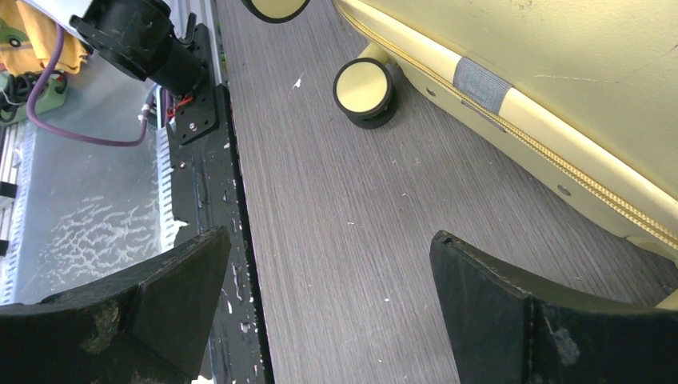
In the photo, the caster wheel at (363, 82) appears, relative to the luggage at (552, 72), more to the left.
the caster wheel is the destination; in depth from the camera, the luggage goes farther
